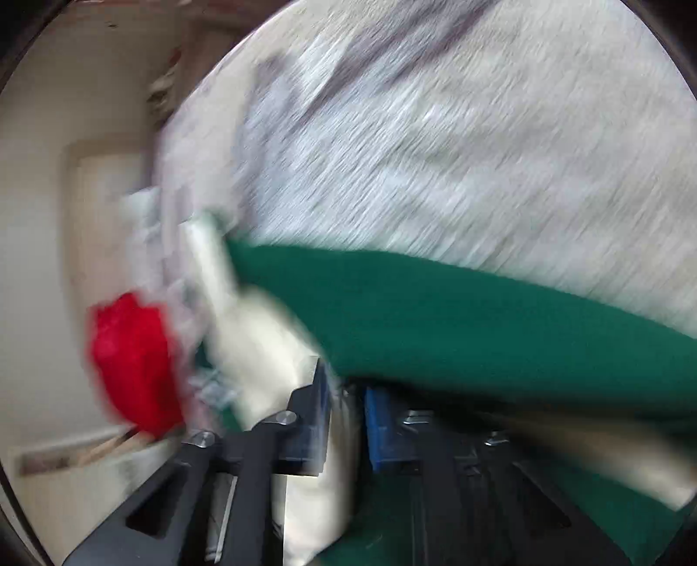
(1) Pixel (285, 439): more than 2 inches from the lens or not? Answer yes or no.
Solution: yes
(2) Is pixel (214, 446) less than 4 inches away from where the picture was taken? Answer yes or no.
Solution: yes
(3) What's the range from the camera to pixel (403, 423) (inches)? A rough figure will do. Tell me briefly.
Solution: It's roughly 3 inches from the lens.
(4) Measure pixel (248, 454) to pixel (403, 423), straight line. (Unit: inches) A rough figure will do. Tell me briefly.
Solution: ~2 inches
(5) Camera distance of pixel (395, 445) (inches)? A rough figure will do. Tell me briefly.
Solution: Close to 3 inches.
(6) Give me the direct distance from pixel (214, 446) to pixel (285, 439). (Unit: inches) A rough figure will do. Tell me briefly.
Solution: Somewhere around 1 inch.
